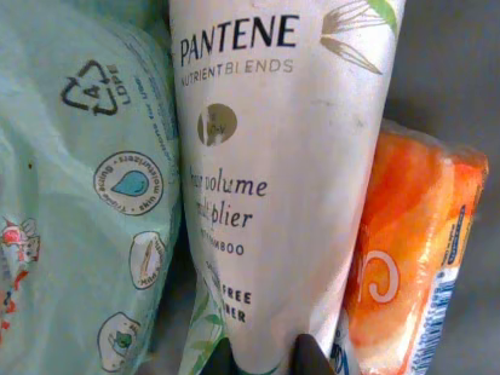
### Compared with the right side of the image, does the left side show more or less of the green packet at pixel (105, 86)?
more

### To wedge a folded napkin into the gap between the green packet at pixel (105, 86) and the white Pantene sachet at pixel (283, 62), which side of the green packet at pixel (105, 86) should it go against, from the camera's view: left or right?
right

